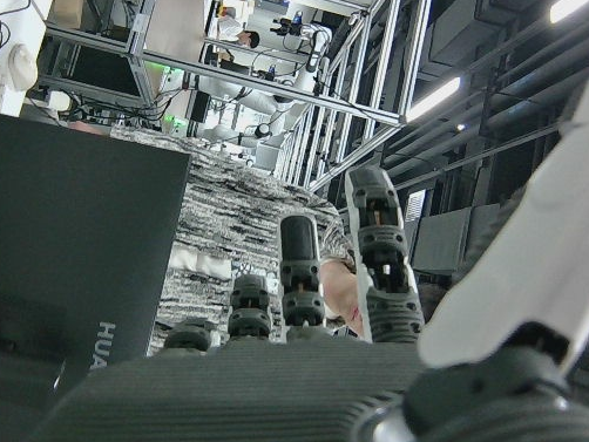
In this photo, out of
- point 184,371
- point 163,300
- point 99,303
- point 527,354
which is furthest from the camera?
point 163,300

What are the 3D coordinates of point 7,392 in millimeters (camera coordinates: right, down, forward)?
(-329, 197, 614)

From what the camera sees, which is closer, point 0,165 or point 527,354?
point 527,354

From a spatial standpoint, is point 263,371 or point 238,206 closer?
point 263,371

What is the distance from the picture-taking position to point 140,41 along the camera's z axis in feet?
7.222

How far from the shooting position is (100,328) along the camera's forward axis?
24.67 inches

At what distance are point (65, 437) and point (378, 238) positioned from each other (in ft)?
0.423

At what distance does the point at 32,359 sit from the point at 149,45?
2.072m

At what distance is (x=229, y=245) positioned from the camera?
1.278 metres

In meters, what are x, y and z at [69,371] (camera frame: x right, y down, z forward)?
(-0.260, 0.174, 0.623)

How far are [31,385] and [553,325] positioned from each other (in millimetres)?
598

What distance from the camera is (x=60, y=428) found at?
91mm

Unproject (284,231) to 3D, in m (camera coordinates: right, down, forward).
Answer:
(-0.005, 0.005, 0.252)

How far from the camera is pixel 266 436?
0.087 metres

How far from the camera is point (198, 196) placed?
50.26 inches

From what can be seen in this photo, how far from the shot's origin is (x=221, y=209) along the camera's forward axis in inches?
50.75

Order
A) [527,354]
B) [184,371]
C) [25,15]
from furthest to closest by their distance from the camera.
[25,15] → [184,371] → [527,354]

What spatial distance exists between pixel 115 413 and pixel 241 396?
0.070ft

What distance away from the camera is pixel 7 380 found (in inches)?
21.75

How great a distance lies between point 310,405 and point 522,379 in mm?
34

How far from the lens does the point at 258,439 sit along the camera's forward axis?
0.087m

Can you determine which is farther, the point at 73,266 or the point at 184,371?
the point at 73,266

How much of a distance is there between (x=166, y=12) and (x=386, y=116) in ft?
3.850
